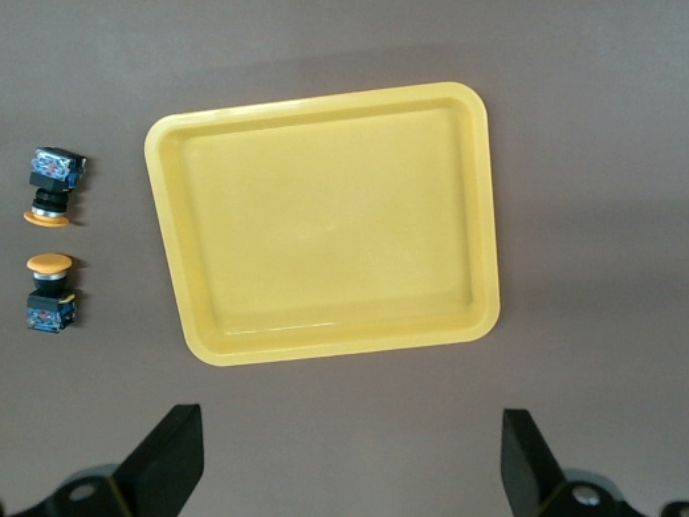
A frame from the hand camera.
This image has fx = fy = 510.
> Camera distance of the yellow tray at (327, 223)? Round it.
About 54 centimeters.
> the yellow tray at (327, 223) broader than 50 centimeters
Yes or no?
no
